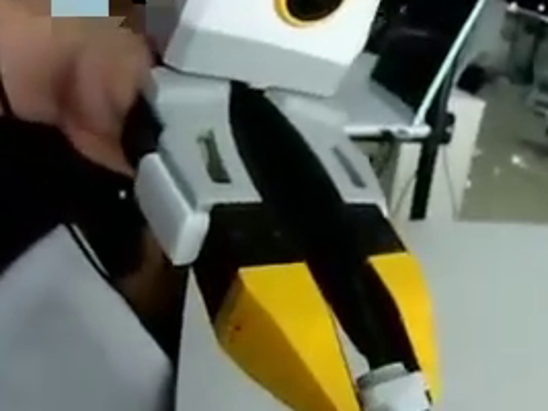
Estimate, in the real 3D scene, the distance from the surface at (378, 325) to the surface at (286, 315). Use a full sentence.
The surface at (378, 325) and the surface at (286, 315) are 0.034 meters apart.
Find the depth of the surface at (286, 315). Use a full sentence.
The z-distance from the camera to the surface at (286, 315) is 0.102 meters.
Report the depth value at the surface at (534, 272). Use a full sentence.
The photo places the surface at (534, 272) at a depth of 0.532 meters.
